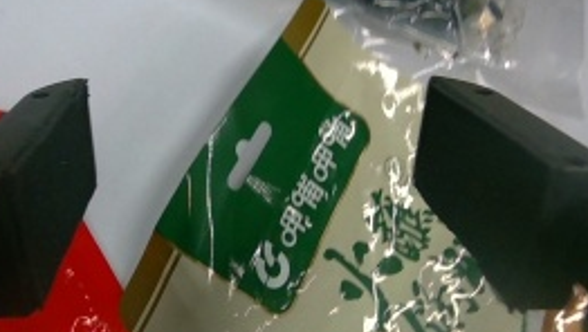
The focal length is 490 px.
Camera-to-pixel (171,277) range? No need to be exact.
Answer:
roughly 135 millimetres
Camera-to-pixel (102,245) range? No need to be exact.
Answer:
roughly 147 millimetres
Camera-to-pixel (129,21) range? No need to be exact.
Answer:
roughly 183 millimetres
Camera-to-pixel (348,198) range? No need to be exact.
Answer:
roughly 166 millimetres
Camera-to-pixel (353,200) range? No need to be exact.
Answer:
roughly 166 millimetres
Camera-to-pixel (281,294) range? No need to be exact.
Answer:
roughly 146 millimetres
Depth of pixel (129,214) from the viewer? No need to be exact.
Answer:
roughly 153 millimetres
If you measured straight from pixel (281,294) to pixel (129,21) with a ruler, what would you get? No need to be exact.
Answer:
roughly 119 millimetres
